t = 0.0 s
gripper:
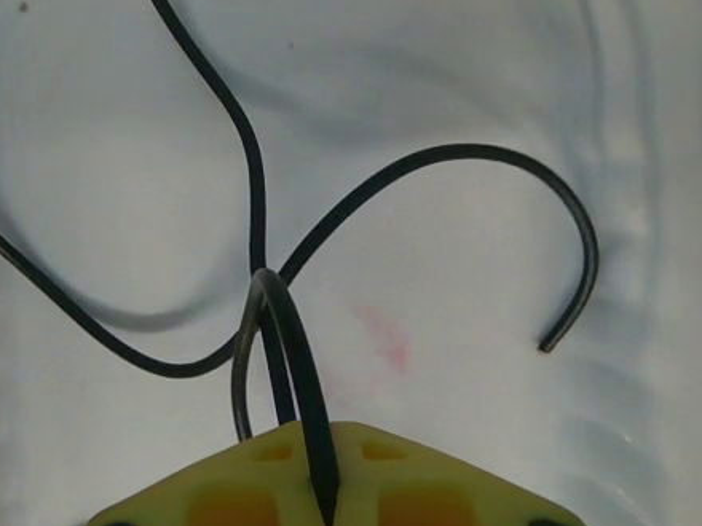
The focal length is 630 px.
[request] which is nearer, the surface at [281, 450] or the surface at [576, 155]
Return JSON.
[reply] {"value": "surface at [281, 450]"}
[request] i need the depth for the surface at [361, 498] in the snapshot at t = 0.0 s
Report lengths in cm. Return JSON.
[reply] {"value_cm": 7.0}
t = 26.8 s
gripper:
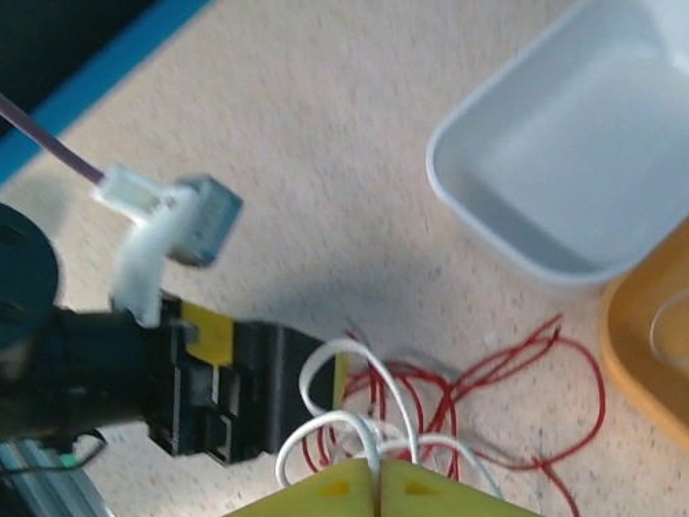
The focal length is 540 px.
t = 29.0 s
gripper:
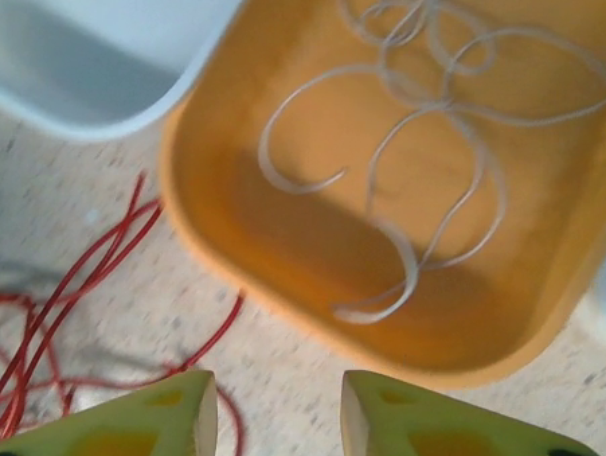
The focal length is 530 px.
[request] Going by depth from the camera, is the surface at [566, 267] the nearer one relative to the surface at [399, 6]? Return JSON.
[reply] {"value": true}
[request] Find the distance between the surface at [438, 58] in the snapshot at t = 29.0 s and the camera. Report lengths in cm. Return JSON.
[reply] {"value_cm": 25.6}
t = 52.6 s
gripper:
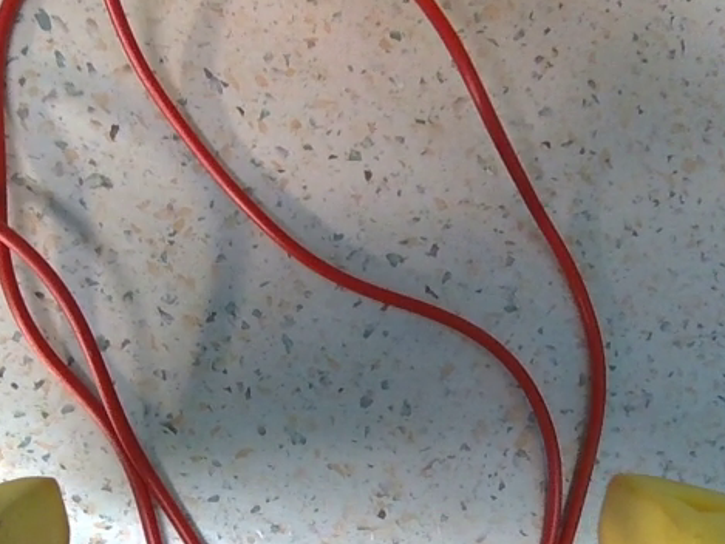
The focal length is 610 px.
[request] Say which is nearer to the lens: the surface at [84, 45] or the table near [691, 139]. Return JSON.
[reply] {"value": "surface at [84, 45]"}
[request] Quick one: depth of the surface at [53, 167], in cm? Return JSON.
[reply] {"value_cm": 13.2}
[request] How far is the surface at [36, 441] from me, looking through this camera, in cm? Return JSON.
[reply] {"value_cm": 12.9}
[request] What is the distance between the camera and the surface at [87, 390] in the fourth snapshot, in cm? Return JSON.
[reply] {"value_cm": 13.1}
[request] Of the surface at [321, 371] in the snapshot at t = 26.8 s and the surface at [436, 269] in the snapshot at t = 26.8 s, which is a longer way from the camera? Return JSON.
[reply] {"value": "surface at [436, 269] in the snapshot at t = 26.8 s"}
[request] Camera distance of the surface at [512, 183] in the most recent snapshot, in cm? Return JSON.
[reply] {"value_cm": 15.4}
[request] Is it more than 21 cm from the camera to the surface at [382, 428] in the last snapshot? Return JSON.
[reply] {"value": false}
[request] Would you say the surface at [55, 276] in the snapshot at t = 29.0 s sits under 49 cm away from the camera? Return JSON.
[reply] {"value": true}
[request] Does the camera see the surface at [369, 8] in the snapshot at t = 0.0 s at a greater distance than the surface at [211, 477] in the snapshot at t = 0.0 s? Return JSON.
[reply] {"value": true}
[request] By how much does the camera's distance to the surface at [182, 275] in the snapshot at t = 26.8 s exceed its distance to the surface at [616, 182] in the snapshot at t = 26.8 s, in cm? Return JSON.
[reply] {"value_cm": 6.6}
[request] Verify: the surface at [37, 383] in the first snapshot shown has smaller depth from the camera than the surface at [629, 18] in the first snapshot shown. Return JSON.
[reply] {"value": false}
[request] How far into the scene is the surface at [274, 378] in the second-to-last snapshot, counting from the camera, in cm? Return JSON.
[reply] {"value_cm": 26.0}
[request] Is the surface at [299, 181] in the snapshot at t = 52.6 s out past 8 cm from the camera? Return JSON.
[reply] {"value": true}
